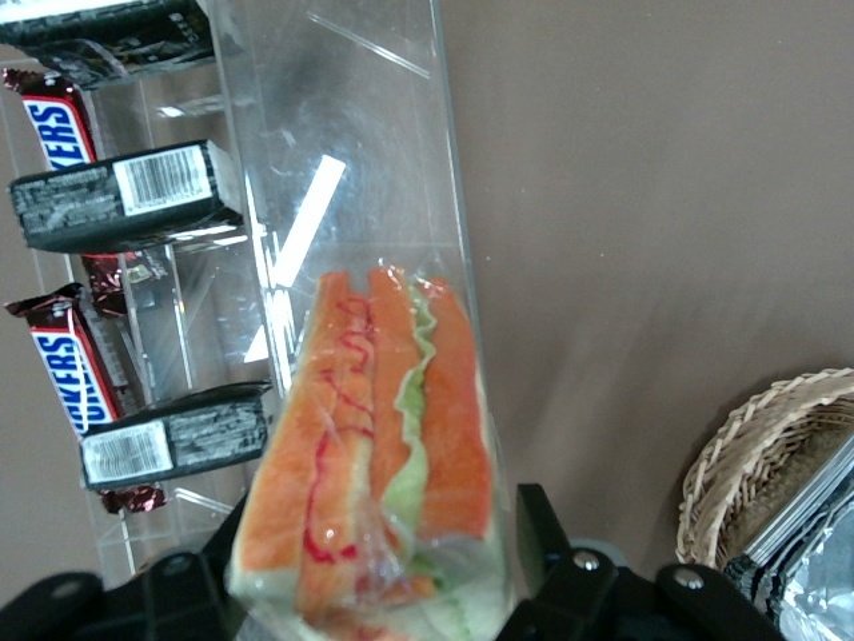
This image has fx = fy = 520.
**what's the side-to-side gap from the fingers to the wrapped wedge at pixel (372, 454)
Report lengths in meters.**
Roughly 0.002 meters left for the wrapped wedge at pixel (372, 454).

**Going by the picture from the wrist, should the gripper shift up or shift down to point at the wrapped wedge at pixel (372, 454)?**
Go up to aim at the wrapped wedge at pixel (372, 454).

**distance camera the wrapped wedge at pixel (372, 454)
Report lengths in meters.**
It's 0.101 meters away.

